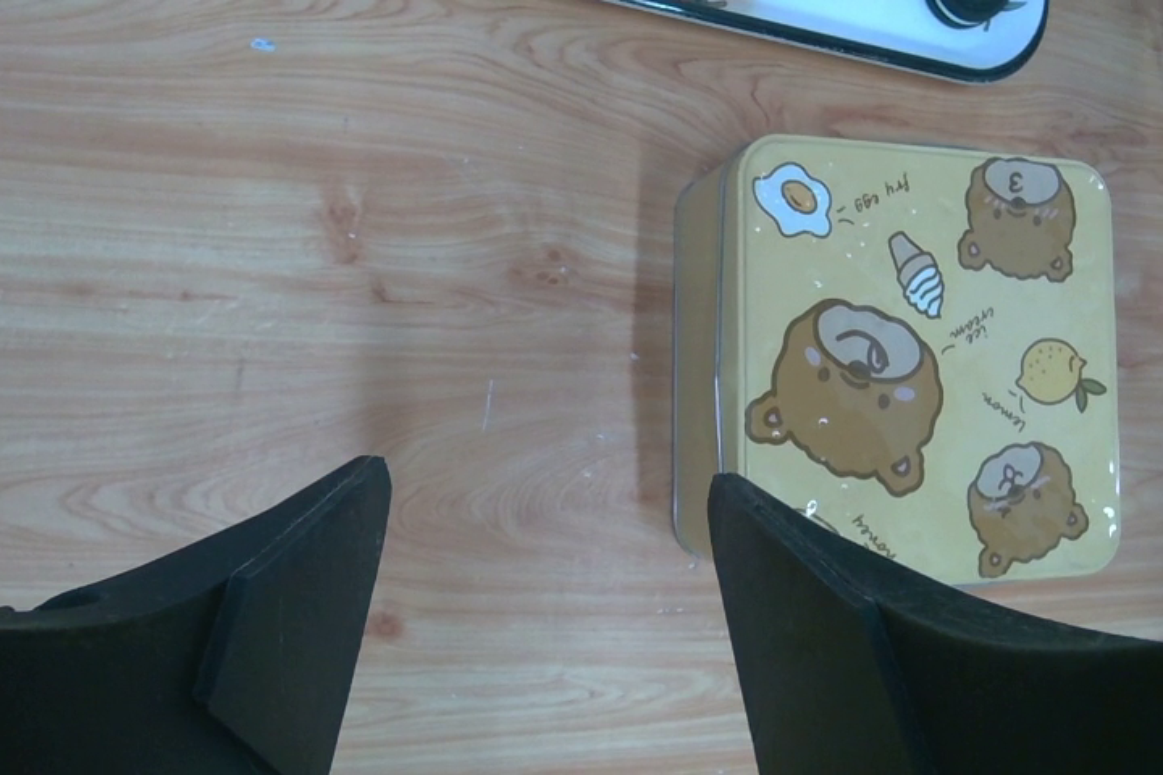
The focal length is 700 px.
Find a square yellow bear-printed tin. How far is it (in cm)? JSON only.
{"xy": [895, 307], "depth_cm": 28.1}
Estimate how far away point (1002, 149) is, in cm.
37.0
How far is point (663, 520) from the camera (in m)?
0.326
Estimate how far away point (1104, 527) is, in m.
0.300
